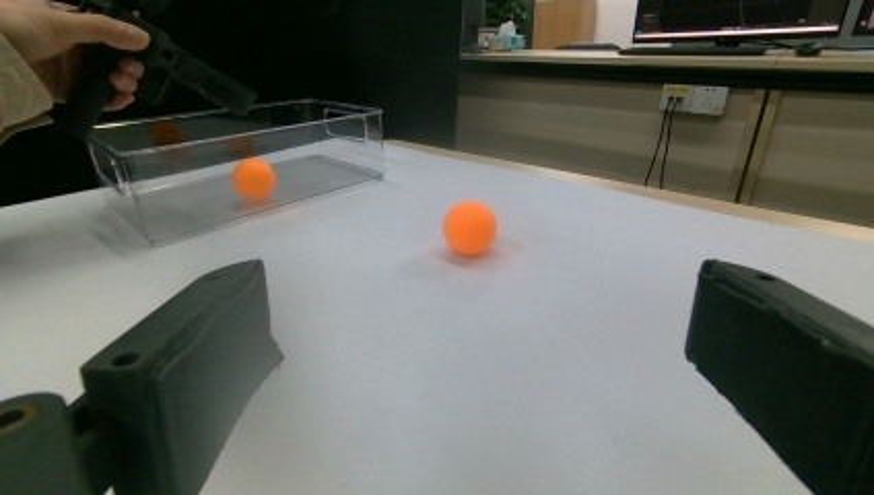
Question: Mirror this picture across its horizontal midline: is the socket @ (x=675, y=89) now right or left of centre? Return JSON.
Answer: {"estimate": "right"}

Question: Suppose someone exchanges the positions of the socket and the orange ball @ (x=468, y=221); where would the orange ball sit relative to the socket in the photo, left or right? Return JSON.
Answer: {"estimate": "right"}

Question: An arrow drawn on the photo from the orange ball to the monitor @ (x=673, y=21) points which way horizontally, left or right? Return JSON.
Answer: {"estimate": "right"}

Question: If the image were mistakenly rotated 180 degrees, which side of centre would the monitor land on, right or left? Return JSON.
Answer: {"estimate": "left"}

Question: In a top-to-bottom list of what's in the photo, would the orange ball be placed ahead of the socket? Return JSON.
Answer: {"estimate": "no"}

